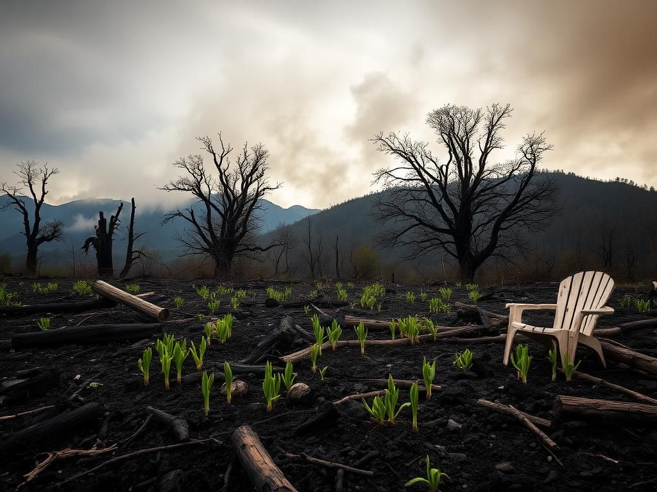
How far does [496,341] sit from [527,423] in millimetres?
2389

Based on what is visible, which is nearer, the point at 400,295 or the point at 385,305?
the point at 385,305

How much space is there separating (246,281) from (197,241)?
8581 millimetres

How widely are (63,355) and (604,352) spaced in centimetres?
639

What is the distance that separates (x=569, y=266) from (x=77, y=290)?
36416 mm

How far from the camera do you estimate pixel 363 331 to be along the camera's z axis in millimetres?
3957

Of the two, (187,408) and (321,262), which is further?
(321,262)

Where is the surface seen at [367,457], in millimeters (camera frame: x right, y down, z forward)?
(239, 1306, 1937)

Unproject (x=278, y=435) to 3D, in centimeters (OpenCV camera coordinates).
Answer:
(-35, 134, 222)

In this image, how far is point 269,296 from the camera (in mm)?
8555

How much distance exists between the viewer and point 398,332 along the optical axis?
5086 mm

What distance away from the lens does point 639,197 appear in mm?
75438

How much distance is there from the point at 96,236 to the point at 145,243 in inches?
257

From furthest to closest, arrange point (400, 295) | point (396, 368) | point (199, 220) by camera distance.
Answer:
point (199, 220) → point (400, 295) → point (396, 368)

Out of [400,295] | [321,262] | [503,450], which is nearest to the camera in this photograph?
[503,450]

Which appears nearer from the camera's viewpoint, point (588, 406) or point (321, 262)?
point (588, 406)

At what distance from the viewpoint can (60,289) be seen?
1093 cm

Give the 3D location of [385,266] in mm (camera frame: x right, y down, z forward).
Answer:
(7356, 2671, 40281)

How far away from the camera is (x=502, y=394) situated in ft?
9.06

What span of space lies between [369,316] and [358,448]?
4261mm

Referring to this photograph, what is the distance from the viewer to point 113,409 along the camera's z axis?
2615 mm

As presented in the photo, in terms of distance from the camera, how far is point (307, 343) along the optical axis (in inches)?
170

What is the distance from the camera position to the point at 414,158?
20875 millimetres
